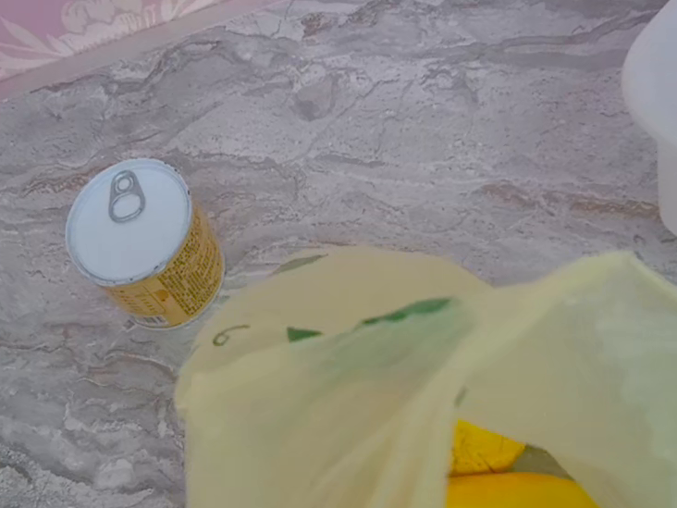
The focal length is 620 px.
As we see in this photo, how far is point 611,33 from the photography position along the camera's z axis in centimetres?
42.9

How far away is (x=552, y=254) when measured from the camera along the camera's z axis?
1.196 ft

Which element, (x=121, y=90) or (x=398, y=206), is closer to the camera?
(x=398, y=206)

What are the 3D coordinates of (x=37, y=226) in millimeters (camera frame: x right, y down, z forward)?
(-214, -17, 429)

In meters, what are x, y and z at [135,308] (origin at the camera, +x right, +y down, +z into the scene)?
(-0.119, 0.031, 0.351)

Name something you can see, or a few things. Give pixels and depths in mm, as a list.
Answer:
- white-lidded gold jar [147, 243]: 334 mm

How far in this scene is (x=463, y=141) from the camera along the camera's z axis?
408mm

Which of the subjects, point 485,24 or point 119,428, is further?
point 485,24

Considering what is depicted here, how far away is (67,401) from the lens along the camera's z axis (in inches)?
14.28

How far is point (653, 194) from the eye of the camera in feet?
1.22

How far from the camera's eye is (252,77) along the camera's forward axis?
0.46 meters

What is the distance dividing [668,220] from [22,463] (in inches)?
14.99

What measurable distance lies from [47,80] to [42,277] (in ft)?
0.54

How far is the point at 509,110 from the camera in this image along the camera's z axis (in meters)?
0.41

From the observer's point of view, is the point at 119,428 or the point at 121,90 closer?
the point at 119,428

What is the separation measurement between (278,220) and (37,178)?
0.19 m

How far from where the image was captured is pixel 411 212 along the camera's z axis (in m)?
0.39

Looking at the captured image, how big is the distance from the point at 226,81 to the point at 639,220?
28.1cm
